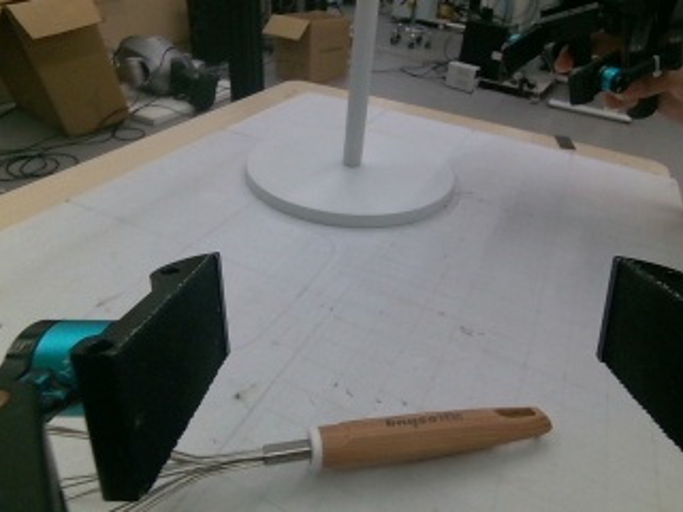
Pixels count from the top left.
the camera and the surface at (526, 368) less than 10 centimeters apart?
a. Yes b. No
b
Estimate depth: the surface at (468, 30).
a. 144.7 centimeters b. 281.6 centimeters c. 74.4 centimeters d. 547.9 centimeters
b
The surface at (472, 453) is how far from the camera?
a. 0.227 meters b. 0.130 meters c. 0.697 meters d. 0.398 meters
a
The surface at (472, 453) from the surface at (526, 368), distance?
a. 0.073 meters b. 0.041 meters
a
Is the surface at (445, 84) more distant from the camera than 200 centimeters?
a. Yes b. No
a
